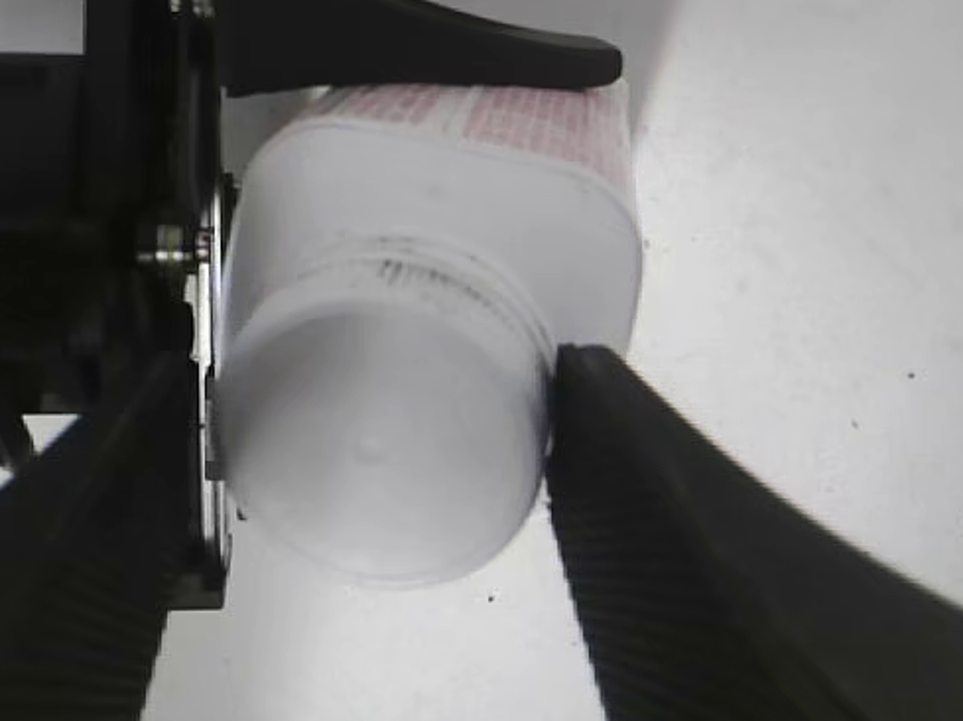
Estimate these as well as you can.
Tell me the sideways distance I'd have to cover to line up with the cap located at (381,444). Looks like 0.001 metres to the right.
